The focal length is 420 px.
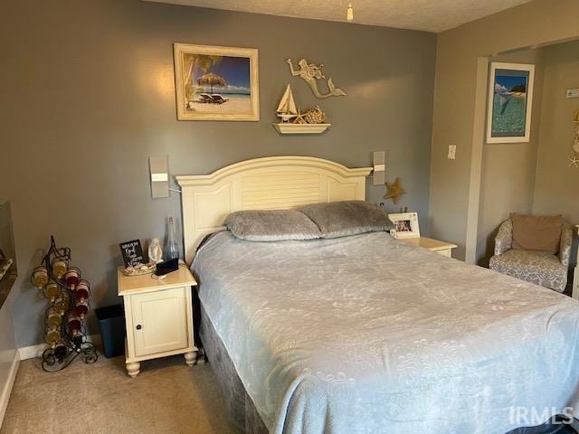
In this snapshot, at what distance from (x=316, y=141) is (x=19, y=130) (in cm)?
209

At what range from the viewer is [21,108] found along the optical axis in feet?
8.65

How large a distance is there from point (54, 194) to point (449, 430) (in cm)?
263

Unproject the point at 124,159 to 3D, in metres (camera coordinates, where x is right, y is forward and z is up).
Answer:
(-1.14, 2.92, 0.40)

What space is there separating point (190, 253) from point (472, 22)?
2877mm

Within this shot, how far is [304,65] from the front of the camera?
3.31 m

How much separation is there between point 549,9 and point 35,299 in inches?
154

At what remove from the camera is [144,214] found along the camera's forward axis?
301 centimetres

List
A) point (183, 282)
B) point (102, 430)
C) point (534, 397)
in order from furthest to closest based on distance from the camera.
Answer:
point (183, 282)
point (102, 430)
point (534, 397)

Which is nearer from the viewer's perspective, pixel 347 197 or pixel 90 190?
pixel 90 190

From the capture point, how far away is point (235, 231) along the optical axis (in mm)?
2873

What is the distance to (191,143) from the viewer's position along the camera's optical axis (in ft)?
10.1

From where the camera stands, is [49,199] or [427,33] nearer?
[49,199]

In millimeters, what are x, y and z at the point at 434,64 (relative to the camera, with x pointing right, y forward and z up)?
(1309, 3809, 1374)

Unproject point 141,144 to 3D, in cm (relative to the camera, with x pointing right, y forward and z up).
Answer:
(-103, 294, 51)

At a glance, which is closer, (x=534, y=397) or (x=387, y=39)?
(x=534, y=397)

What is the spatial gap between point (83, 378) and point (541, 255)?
141 inches

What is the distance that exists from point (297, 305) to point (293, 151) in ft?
5.66

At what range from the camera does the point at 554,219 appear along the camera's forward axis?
3717mm

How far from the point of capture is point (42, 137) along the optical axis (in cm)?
271

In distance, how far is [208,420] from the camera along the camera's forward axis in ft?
7.17

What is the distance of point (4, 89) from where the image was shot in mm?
2584

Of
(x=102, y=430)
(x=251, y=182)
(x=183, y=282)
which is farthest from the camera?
(x=251, y=182)
